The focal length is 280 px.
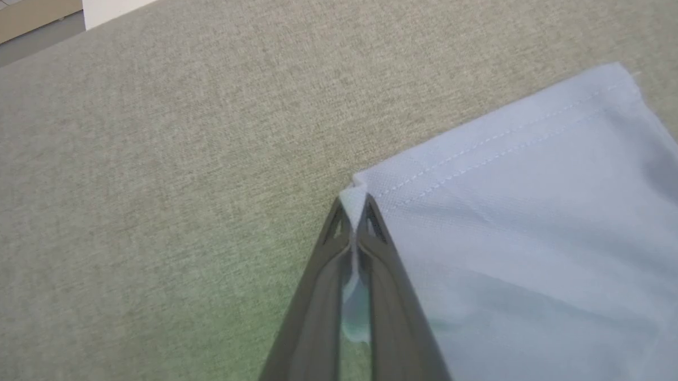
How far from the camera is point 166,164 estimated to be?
0.357 feet

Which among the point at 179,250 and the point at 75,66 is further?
the point at 75,66

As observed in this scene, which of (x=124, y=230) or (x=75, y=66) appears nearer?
(x=124, y=230)

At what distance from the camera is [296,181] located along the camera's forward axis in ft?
0.34

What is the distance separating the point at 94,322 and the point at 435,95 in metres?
0.15

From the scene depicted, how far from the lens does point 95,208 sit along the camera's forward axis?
108mm

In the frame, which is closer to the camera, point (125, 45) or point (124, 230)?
point (124, 230)

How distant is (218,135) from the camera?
0.11 meters

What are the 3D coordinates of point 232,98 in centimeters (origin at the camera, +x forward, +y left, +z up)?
(11.3, 4.4, 3.8)

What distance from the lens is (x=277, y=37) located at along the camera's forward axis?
120 millimetres

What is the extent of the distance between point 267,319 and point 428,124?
0.301 feet

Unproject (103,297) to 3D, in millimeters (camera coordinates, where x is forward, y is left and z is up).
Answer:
(98, 85, -39)

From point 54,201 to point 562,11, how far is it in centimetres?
23.3

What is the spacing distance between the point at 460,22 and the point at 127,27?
16.1 centimetres

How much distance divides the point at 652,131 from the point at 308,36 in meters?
0.14

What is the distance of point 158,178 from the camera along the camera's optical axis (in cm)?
10.8

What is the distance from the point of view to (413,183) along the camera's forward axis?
0.328ft

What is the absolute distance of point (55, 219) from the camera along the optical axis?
110 mm

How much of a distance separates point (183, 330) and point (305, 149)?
0.08 metres

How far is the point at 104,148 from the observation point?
0.375 ft

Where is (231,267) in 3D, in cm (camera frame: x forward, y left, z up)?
(9.8, 3.8, -2.7)
